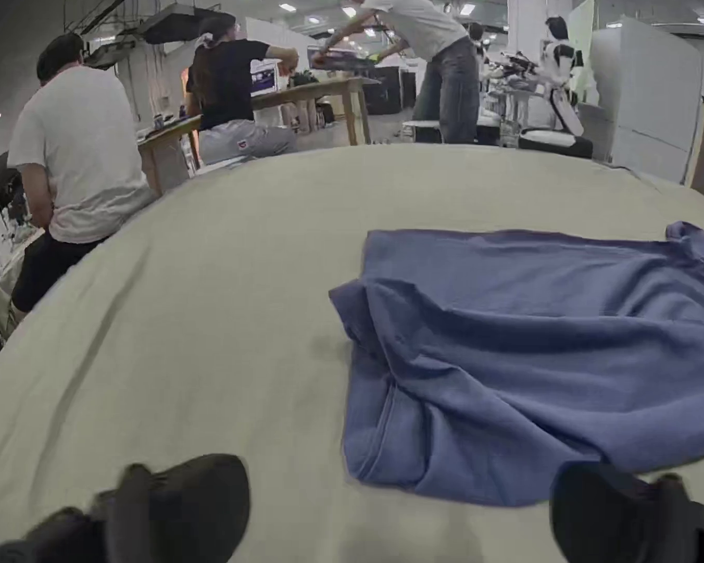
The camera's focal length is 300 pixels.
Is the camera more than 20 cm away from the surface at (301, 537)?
Nope

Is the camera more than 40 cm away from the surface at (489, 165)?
Yep

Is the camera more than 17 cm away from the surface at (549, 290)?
Yep

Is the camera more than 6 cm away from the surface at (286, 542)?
Yep

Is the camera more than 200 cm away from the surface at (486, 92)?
Yep

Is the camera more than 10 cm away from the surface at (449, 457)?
Yep

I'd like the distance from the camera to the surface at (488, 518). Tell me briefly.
Roughly 10.1 cm.

